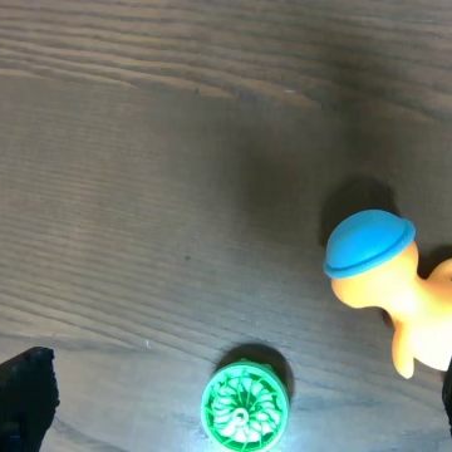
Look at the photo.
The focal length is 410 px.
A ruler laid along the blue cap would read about 4.7cm.
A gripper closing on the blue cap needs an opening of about 3.0cm.
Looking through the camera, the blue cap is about 21.3cm away.
